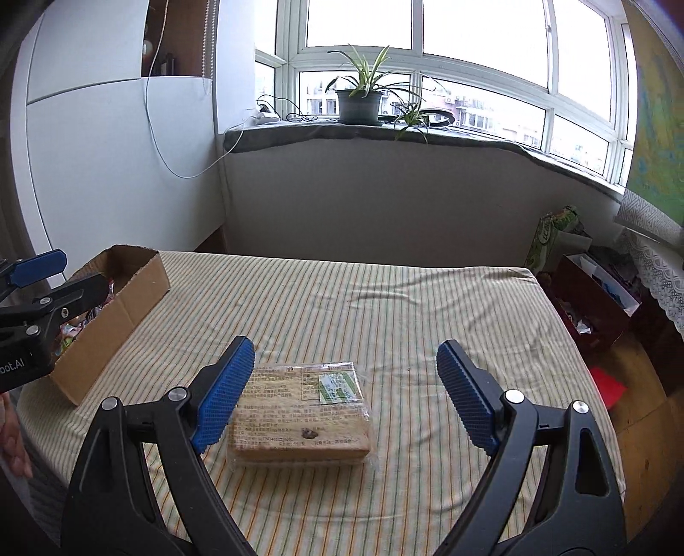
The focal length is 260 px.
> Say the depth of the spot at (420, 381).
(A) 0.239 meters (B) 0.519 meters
A
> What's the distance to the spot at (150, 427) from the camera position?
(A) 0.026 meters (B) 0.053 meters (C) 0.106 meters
B
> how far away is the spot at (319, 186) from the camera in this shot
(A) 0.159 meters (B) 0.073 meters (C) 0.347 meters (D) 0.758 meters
D
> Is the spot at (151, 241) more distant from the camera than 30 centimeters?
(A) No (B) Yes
B
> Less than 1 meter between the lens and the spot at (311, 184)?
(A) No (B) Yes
B
